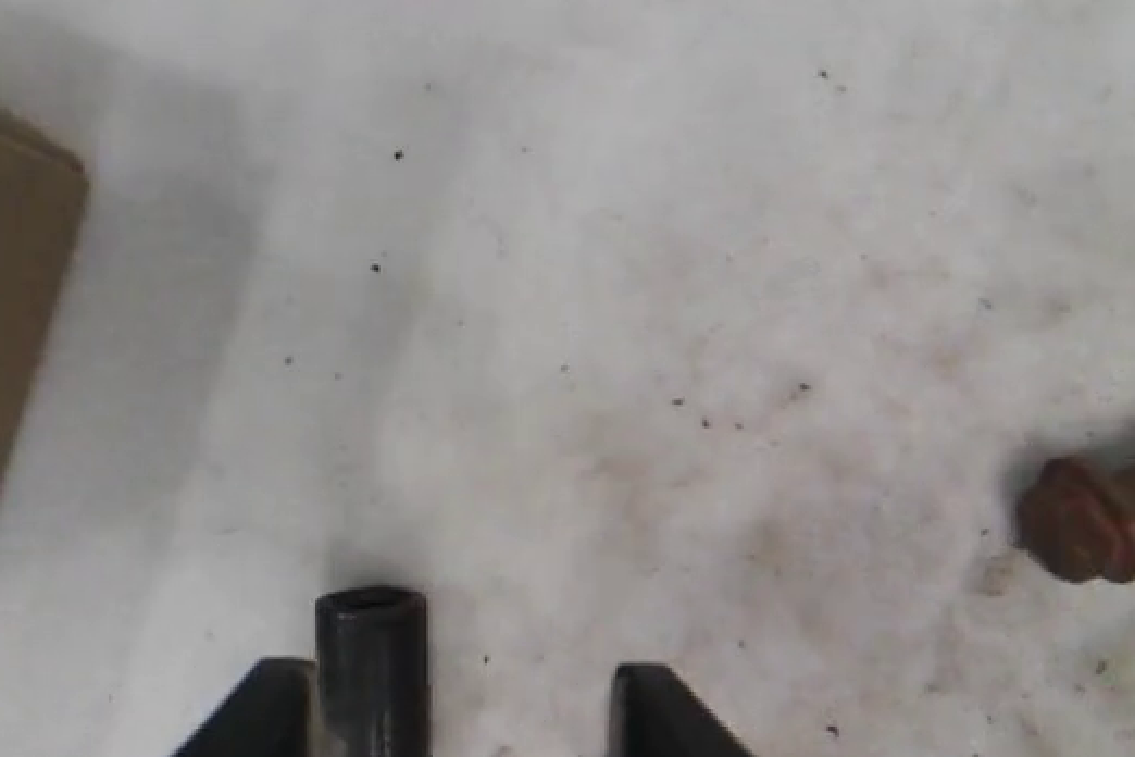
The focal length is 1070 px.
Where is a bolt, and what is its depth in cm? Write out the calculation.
Position in the image: (1079, 507)
Edges: (1076, 460), (1076, 581)
Size in pixels = 581 - 460 = 121 px
Real size ≈ 1.8 cm
Depth = focal length × real size / size in pixels = 1070 × 1.8 / 121 = 15.9 cm
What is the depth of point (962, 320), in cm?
17.0
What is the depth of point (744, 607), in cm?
17.4
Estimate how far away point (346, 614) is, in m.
0.163
